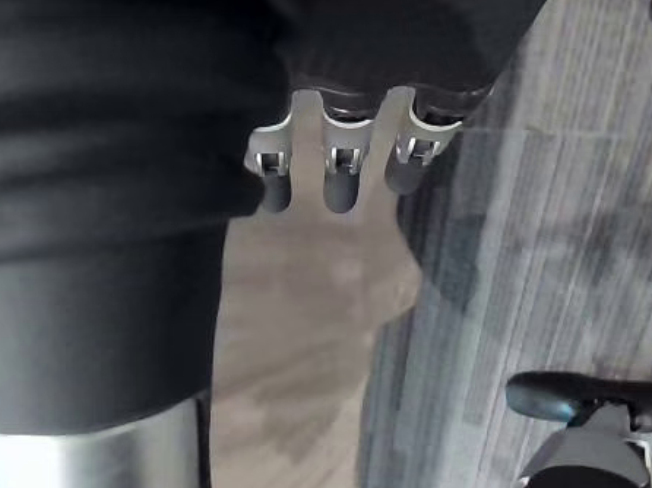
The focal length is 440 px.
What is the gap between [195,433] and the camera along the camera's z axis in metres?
0.067

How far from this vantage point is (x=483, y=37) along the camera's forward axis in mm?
83

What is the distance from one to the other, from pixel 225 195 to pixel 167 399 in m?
0.031

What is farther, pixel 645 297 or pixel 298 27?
pixel 645 297

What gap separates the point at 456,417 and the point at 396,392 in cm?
10.0

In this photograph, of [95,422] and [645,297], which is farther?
[645,297]

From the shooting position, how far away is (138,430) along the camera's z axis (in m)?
0.058

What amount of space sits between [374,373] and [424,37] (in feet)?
2.353

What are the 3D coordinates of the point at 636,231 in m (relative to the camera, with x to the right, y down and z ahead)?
(0.362, -0.012, 0.557)

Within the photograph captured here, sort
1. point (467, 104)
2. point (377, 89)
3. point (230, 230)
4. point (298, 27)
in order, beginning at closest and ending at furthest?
point (298, 27) < point (377, 89) < point (467, 104) < point (230, 230)

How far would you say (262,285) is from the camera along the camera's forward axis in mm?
306

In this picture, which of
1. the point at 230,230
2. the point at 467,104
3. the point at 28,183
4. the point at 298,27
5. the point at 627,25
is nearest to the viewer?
the point at 28,183

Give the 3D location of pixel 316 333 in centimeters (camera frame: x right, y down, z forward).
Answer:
(-0.8, 7.7, 37.4)

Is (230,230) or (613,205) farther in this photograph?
(613,205)

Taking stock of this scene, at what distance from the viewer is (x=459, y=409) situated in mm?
692

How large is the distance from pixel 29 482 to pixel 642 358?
2.249 ft

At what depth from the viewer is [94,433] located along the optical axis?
0.055 metres

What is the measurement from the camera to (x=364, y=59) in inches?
3.31

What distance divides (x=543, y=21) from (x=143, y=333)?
634 mm

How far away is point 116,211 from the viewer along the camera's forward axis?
52 mm

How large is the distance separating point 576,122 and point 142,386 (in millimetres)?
619

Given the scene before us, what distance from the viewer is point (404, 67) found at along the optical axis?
0.089 m

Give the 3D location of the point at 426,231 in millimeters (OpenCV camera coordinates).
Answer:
(145, -16, 668)
